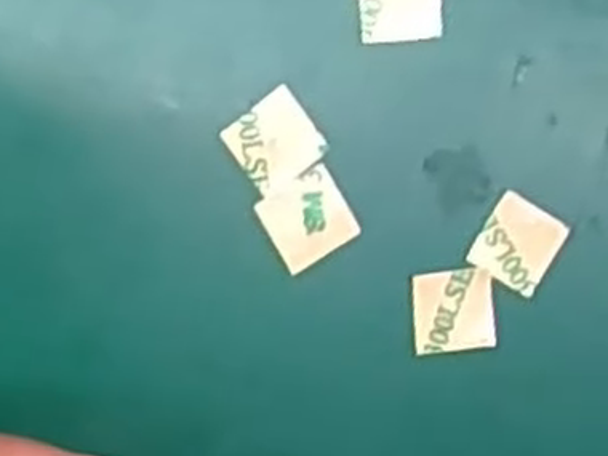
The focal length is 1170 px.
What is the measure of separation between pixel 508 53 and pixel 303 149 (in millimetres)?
42

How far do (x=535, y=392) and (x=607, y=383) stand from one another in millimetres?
15

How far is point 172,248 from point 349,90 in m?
0.043

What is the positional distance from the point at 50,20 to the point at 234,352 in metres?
0.070

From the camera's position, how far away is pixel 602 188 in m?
0.238

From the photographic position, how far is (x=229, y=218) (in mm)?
215

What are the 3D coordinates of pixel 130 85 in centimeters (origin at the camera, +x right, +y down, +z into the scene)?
(-3.1, -2.5, 20.7)

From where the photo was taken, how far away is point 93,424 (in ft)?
0.690

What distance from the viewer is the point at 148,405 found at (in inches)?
8.42

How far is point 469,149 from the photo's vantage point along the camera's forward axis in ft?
0.749

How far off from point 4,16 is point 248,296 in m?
0.068

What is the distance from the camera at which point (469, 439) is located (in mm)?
235

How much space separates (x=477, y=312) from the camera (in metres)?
0.231

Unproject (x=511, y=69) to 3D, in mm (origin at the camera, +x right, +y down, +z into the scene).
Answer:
(37, -29, 230)

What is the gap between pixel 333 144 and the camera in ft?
0.723

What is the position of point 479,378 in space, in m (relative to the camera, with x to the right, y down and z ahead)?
(0.032, 0.029, 0.234)

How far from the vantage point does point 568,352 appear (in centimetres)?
24.0

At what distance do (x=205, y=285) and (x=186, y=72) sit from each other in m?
0.039
